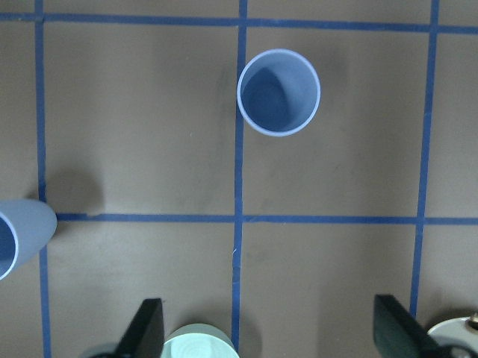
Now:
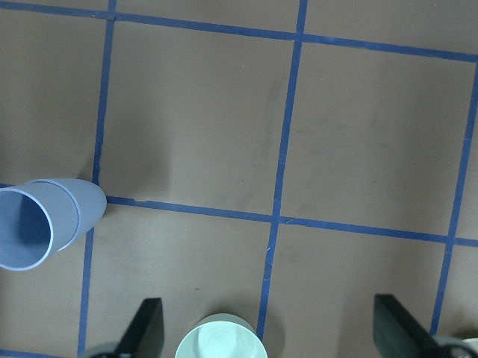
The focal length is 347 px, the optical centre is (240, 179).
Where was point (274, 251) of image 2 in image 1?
[241, 252]
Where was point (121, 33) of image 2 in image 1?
[51, 36]
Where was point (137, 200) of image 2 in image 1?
[89, 214]
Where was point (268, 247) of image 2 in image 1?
[234, 249]
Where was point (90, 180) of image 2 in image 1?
[37, 198]
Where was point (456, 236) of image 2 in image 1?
[426, 215]
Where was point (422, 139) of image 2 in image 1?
[382, 119]
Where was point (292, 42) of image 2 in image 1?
[236, 27]
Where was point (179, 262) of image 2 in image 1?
[142, 275]
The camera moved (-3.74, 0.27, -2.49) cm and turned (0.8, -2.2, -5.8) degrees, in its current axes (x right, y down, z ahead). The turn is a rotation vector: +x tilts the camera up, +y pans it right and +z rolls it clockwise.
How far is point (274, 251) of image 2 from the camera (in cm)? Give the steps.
In image 1: (241, 252)
Lens distortion: small
Without the rotation = (241, 252) rotated by (-0.8, 2.2, 5.8) degrees = (247, 258)
Parallax in x = 247 - 274 = -27 px
Pixels from centre = 247 - 240 = 7 px
Depth = (focal length * move right - pixels from centre * move ahead) / parallax = (347 * (-3.74) - 7 * (-2.49)) / (-27) = (-1297.78 - (-17.43)) / (-27) = -1280.35 / (-27) = 47.4 cm
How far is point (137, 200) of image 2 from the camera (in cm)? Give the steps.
In image 1: (89, 214)
Lens distortion: small
Without the rotation = (89, 214) rotated by (-0.8, 2.2, 5.8) degrees = (101, 204)
Parallax in x = 101 - 137 = -36 px
Pixels from centre = 101 - 240 = -139 px
Depth = (focal length * move right - pixels from centre * move ahead) / parallax = (347 * (-3.74) - (-139) * (-2.49)) / (-36) = (-1297.78 - 346.11) / (-36) = -1643.89 / (-36) = 45.7 cm
